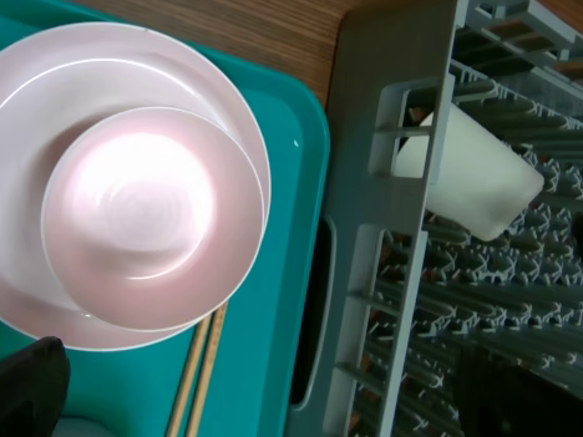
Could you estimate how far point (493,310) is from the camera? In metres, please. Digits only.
0.433
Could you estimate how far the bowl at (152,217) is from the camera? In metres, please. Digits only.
0.248
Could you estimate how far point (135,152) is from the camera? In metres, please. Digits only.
0.233
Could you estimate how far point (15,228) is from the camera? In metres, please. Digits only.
0.209
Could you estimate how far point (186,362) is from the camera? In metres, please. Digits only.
0.280
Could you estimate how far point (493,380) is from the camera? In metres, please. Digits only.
0.083
